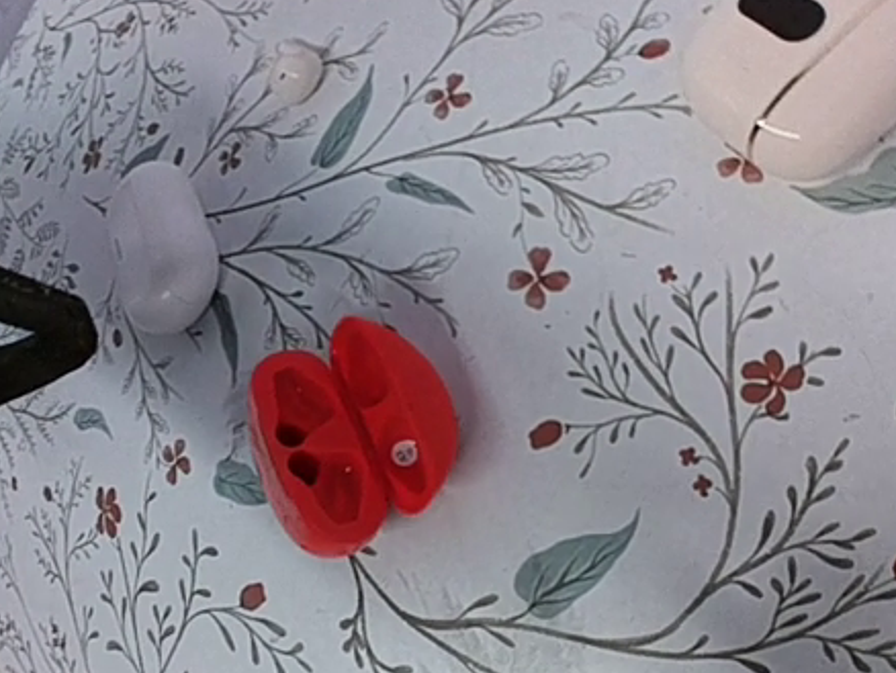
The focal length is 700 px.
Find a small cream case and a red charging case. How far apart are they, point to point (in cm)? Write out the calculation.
Small cream case: at (809, 64), depth ≈ 11.3 cm
Red charging case: at (354, 434), depth ≈ 15.0 cm
Offset in the image plane ≈ 11.5 cm
Depth offset = 15.0 − 11.3 = 3.7 cm
Straight-line distance = √(offset in the image plane² + depth offset²) = √(11.5² + 3.7²) = 12.1 cm
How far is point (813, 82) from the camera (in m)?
0.113
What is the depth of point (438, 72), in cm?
18.2
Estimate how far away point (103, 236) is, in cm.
25.0
